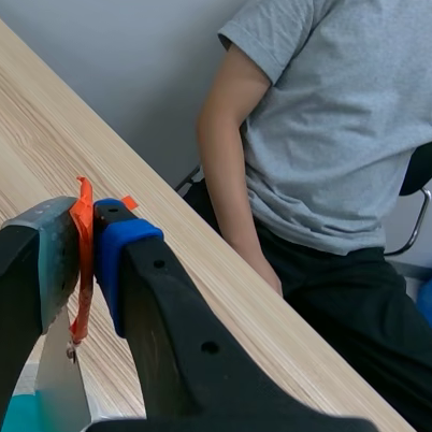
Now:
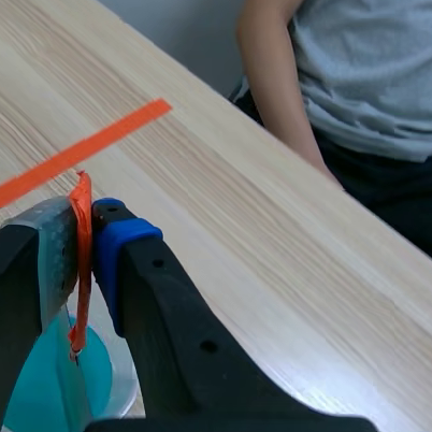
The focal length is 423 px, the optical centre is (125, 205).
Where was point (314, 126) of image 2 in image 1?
[256, 218]
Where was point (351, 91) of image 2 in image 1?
[290, 190]
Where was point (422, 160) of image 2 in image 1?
[344, 254]
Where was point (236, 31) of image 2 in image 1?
[198, 126]
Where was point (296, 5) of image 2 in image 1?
[248, 112]
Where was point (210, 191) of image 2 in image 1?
hidden
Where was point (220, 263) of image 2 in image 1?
hidden
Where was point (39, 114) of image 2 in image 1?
[24, 204]
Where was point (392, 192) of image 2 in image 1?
[320, 279]
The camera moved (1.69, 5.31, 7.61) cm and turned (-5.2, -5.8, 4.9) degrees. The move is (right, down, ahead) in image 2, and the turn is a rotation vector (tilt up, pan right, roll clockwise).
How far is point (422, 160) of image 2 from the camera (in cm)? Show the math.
Match in image 1: (344, 254)
Lens distortion: too large to triangulate
Depth by eye ≈ 65.8 cm
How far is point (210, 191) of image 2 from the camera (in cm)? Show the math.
Match in image 1: hidden, so can't triangulate
Depth by eye ≈ 39.8 cm
